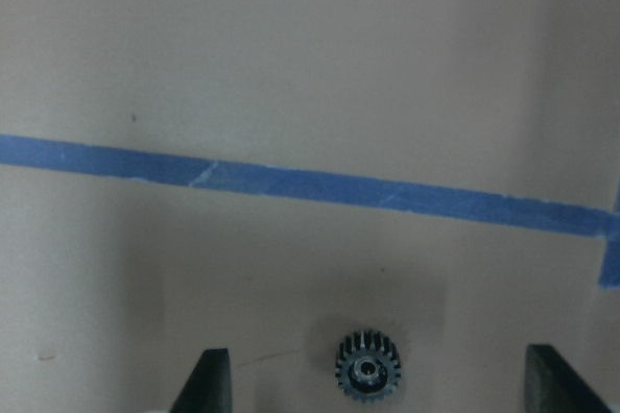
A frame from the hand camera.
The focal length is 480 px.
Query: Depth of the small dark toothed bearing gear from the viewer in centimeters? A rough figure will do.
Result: I'd say 16 cm.
